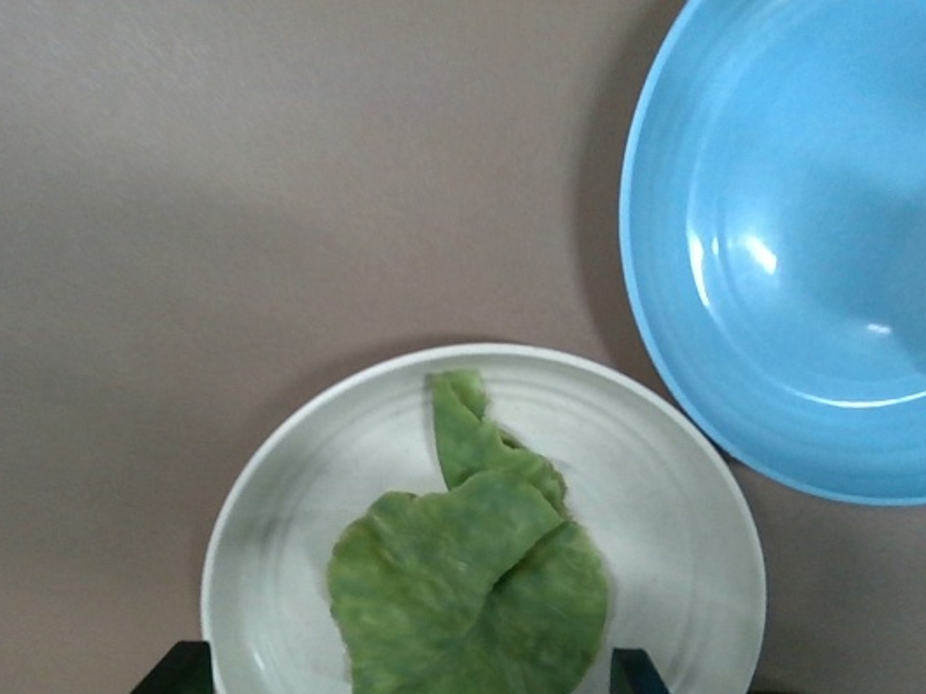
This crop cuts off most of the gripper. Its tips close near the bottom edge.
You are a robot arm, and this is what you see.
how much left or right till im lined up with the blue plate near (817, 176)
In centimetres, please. right 13.1 centimetres
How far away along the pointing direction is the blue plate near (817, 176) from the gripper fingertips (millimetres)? 73 millimetres
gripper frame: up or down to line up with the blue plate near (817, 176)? up
